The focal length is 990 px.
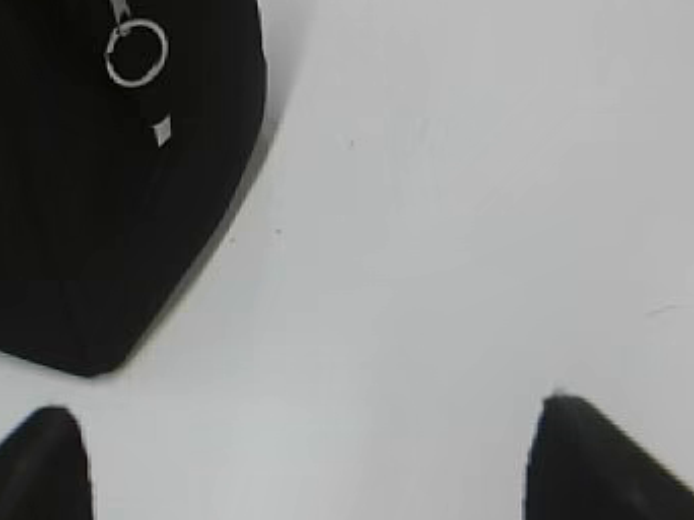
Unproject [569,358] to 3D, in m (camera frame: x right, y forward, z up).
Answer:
(0.090, 0.408, -0.040)

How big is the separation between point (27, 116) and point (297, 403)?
0.493ft

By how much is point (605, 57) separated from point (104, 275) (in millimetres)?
276

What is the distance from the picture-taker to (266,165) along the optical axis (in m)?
0.462

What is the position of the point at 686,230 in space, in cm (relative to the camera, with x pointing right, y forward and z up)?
(14.9, 44.4, 1.3)

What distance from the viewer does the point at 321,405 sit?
1.295 feet

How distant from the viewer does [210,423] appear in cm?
39.0

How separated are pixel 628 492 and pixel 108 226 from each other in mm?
300

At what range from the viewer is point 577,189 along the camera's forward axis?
456mm

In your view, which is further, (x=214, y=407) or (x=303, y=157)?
(x=303, y=157)

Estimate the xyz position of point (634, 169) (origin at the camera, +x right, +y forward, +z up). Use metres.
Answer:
(0.132, 0.463, 0.041)

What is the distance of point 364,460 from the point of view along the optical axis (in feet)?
1.253

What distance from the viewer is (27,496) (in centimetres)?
9.3

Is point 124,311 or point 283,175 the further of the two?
point 283,175

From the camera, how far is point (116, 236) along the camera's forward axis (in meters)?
0.374

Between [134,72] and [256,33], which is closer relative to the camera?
[134,72]

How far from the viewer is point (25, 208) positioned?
350 millimetres

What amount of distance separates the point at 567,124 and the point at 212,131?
0.573 feet

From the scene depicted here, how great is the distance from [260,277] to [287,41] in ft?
0.469

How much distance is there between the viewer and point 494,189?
45.6 centimetres

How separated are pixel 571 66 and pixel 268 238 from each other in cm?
18.0
